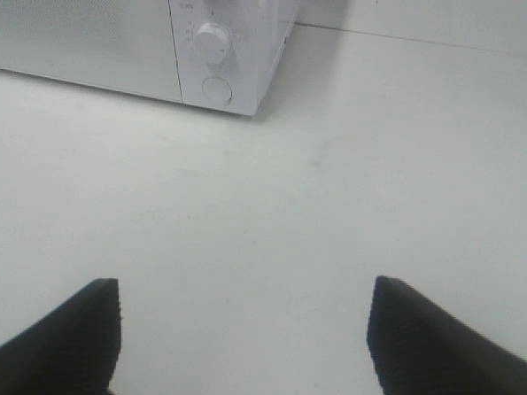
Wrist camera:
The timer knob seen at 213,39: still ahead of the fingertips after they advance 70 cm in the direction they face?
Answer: No
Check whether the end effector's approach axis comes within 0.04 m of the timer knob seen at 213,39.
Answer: No
